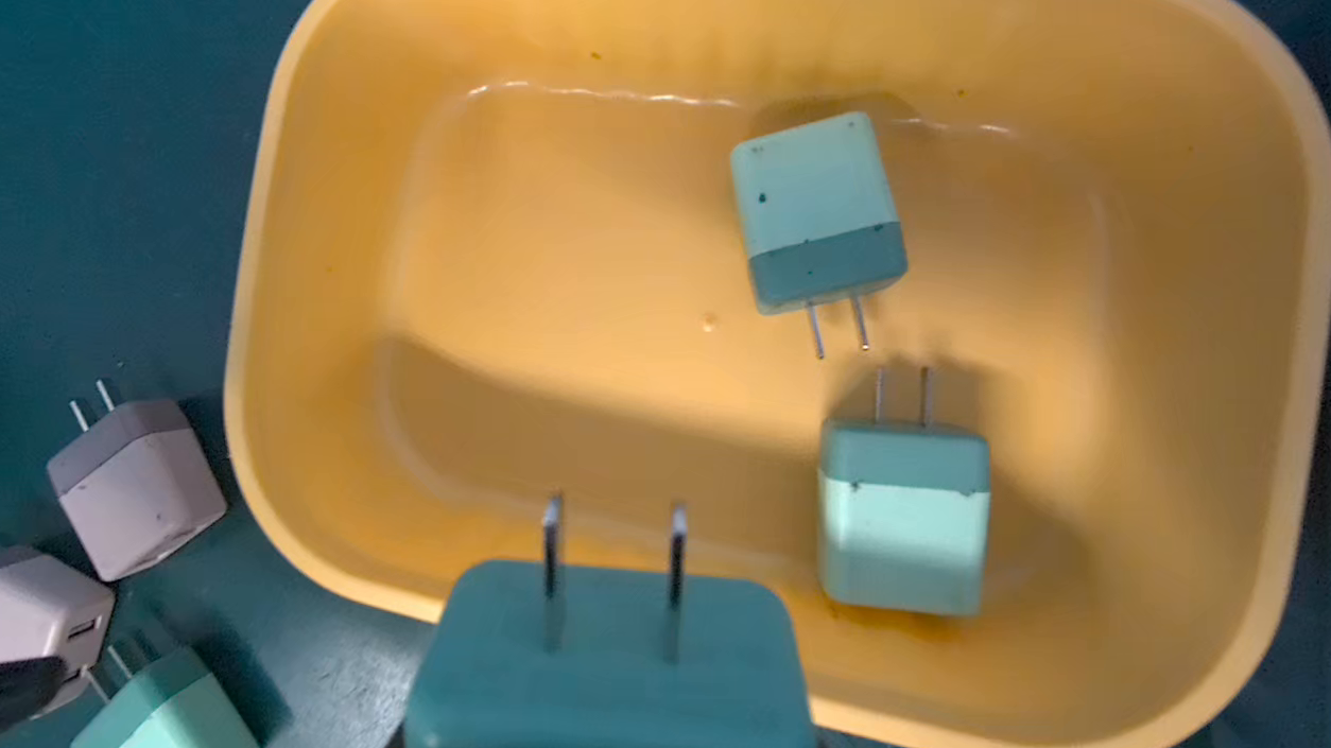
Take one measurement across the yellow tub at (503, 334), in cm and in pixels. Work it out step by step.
Physical size ≈ 24.7 cm
Edge pixels: (244, 247), (1316, 401)
Size in the image = √((1316 - 244)² + (401 - 247)²) = 1083 px
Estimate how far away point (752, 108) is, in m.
0.23
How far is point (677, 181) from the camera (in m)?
0.23
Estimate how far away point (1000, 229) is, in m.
0.21
